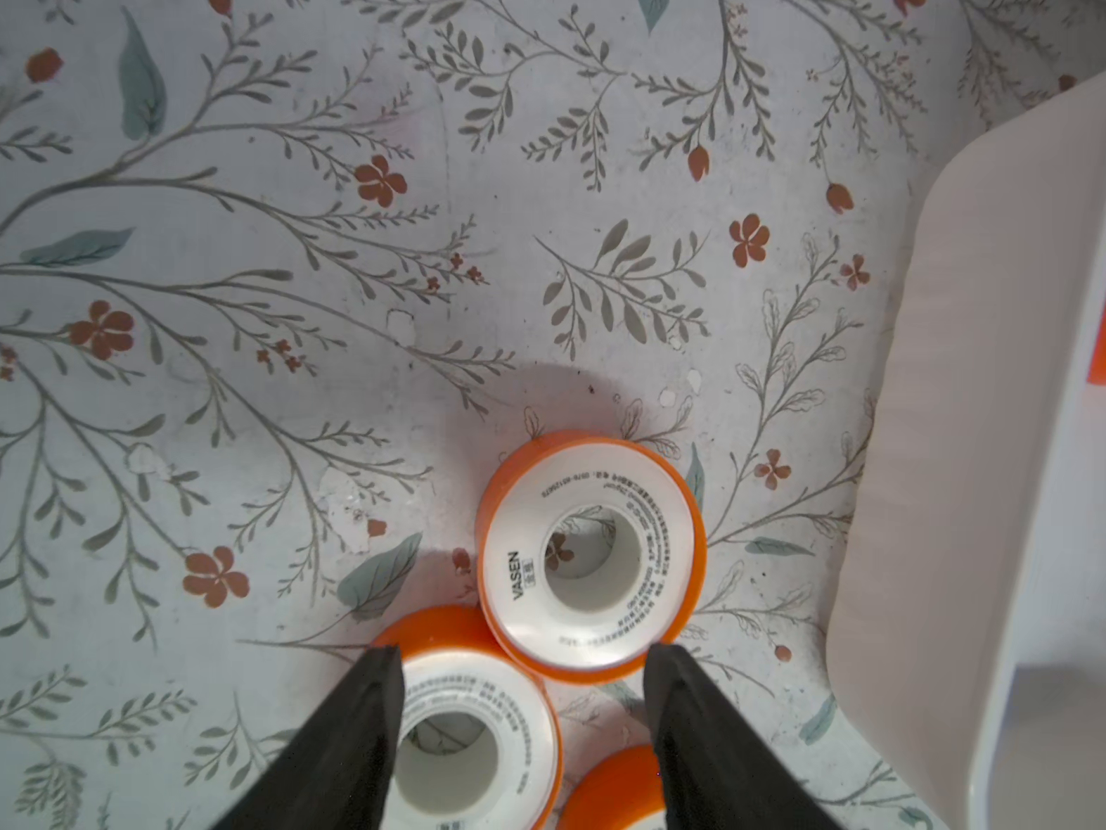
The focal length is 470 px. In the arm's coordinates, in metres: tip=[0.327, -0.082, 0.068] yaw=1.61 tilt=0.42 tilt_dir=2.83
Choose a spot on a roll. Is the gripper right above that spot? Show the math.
Roll: pixel (590, 529)
Where the gripper would land: (515, 578)
Error right in the picture ≈ 0.029 m
Error up in the picture ≈ 0.004 m
Picture right, in the arm's axes = (cos(yaw), sin(yaw)) = (cos(1.61), sin(1.61)) = (-0.039, 0.999)
Picture up, in the arm's axes = (-sin(yaw), cos(yaw)) = (-0.999, -0.039)
Move = error right × picture right + error up × picture up = 0.029 × (-0.039, 0.999) + 0.004 × (-0.999, -0.039) = (-0.005, 0.029) m
Target = tip + move = (0.327, -0.082) + (-0.005, 0.029) = (0.322, -0.053) m
Distance to move = √((-0.005)² + 0.029²) = 0.029 m
Lined up (within 0.02 m)? 0.029 ≥ 0.02, so no
